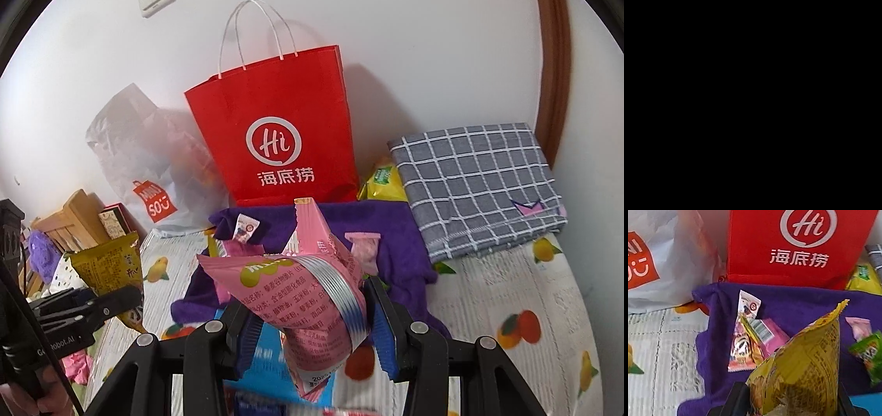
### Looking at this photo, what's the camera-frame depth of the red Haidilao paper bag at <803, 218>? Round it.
About 12 inches.

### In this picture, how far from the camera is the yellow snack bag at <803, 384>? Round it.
About 3 inches.

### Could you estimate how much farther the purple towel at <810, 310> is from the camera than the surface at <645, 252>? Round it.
About 5 inches.

